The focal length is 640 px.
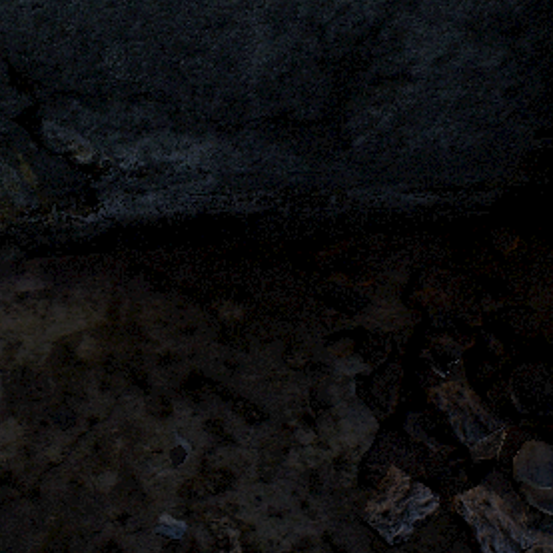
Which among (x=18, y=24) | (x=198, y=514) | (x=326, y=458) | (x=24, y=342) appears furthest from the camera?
(x=24, y=342)

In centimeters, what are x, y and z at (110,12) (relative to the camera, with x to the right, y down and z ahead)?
(-80, -125, 298)

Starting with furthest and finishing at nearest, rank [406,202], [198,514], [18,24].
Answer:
[406,202], [198,514], [18,24]

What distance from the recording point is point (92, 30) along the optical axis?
303 centimetres

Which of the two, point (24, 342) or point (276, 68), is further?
point (24, 342)

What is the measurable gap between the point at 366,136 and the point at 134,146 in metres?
1.34

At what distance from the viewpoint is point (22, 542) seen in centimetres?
305

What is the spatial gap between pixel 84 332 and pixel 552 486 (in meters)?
2.69

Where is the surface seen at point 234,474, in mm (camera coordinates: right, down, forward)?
(-240, 1055, 3381)

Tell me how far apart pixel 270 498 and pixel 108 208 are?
6.53 feet

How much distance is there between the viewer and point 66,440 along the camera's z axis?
11.2 feet

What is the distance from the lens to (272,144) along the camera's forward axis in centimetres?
377

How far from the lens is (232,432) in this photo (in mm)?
3530

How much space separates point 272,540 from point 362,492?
0.54m

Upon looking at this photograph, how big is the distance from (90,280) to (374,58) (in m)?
2.18

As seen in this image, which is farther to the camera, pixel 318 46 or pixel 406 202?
pixel 406 202

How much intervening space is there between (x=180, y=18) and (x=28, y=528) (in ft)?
8.70

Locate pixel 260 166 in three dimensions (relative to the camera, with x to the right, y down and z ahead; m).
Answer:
(-0.12, -0.66, 3.89)

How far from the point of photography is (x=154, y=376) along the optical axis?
12.2ft

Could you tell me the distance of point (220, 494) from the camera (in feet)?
10.9

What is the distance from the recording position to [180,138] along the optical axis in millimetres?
3623

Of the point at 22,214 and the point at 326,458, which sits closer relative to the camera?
the point at 326,458

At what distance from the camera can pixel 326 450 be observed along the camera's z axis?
138 inches
